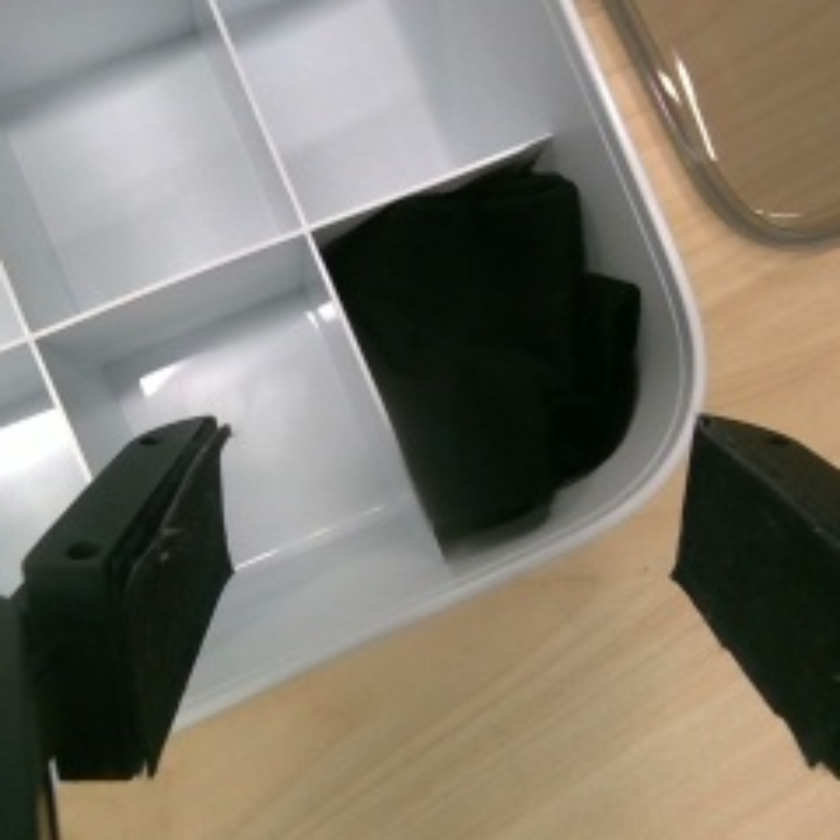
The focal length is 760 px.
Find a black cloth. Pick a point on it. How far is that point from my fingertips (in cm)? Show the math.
Where the fingertips would meet: at (443, 470), depth ≈ 11.4 cm
Black cloth: at (495, 327), depth ≈ 17.2 cm
Ahead = object depth - fingertip depth = 17.2 - 11.4 = 5.8 cm
Right of the fingertips ≈ 1.7 cm
Down from the fingertips ≈ -2.9 cm
Straight-line distance = √(ahead² + right² + down²) = √(5.8² + 1.7² + (-2.9)²) = 6.7 cm
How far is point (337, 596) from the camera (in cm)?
16.3
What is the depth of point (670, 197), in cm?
23.1
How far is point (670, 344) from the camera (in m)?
0.154
